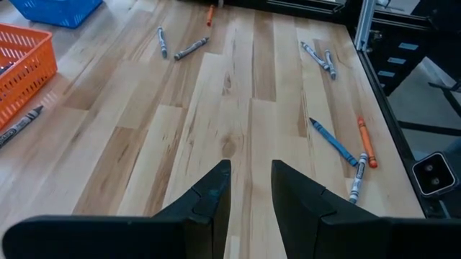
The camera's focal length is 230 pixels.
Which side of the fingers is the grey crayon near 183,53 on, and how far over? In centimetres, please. About 10 cm left.
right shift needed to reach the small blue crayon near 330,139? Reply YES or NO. YES
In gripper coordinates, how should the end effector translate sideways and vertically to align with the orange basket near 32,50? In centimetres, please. In the gripper frame, pointing the fingers straight at the orange basket near 32,50 calls for a shift of 27 cm left and 5 cm up.
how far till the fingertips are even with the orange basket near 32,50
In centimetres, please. Roughly 22 cm.
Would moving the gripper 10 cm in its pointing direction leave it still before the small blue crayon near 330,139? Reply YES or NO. YES
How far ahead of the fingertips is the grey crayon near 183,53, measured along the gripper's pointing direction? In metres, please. 0.34 m ahead.
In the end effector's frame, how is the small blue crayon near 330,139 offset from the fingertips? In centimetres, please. In the end effector's own frame, reaching the small blue crayon near 330,139 takes a move of 13 cm right, 7 cm down and 21 cm forward.
